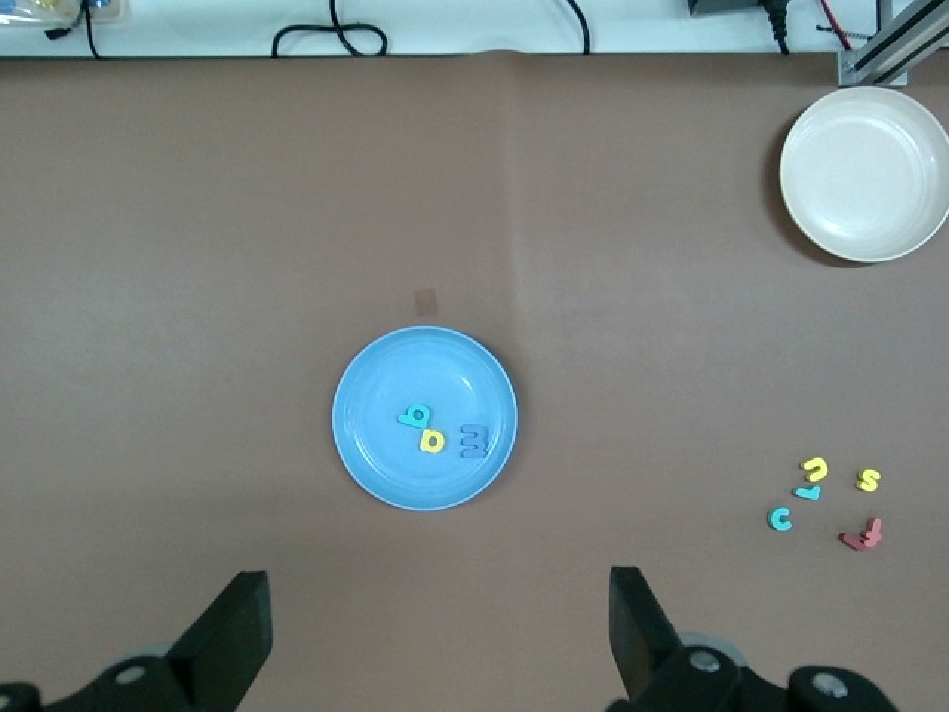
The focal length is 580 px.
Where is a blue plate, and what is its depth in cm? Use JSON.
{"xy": [423, 404], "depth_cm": 63.6}
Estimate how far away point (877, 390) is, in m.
0.648
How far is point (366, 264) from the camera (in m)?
0.645
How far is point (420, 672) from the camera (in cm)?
63.2
